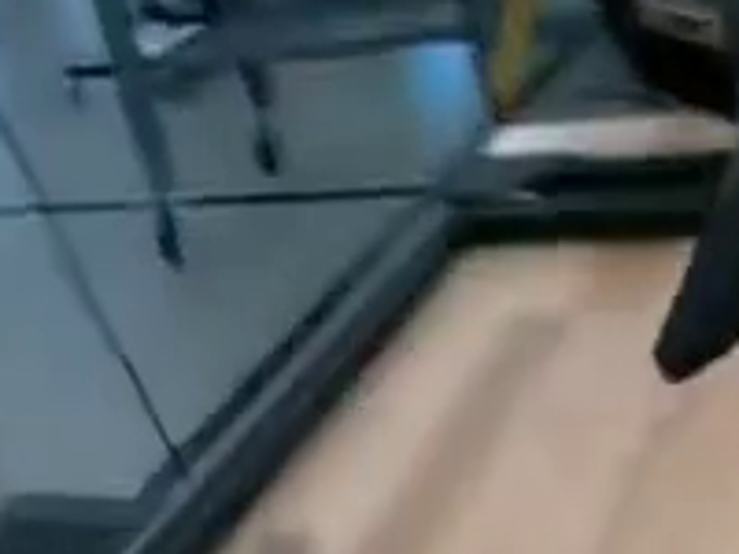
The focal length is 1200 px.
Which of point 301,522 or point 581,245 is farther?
point 581,245

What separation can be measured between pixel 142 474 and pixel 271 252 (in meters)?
0.90

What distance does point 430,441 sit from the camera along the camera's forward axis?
0.52 metres

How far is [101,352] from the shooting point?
254.7 centimetres

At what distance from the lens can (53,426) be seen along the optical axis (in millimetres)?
2287

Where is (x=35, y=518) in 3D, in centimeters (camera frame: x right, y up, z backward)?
(-26.7, -19.2, -91.9)

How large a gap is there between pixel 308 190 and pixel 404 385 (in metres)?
2.59

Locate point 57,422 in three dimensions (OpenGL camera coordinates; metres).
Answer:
(-0.613, -0.283, -2.284)

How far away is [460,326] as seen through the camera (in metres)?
0.61

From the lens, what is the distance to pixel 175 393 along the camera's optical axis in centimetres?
229.8

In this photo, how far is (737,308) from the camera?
0.798 feet

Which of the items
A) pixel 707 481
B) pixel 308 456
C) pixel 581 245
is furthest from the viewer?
pixel 581 245

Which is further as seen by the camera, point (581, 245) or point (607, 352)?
point (581, 245)

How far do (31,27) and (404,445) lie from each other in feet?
16.62

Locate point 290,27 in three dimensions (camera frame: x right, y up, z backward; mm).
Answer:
(-217, 627, -3169)

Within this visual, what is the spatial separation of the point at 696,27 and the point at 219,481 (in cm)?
27.7

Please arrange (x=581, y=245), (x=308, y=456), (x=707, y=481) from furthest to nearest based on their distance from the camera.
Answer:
(x=581, y=245) > (x=308, y=456) > (x=707, y=481)

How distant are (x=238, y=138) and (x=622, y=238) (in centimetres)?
300.7

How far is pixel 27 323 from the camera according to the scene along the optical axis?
2.77 m

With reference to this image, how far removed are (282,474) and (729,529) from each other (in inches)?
7.15

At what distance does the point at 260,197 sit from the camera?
3.19 meters

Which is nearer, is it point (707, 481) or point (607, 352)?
point (707, 481)

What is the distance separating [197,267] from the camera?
2.84 meters
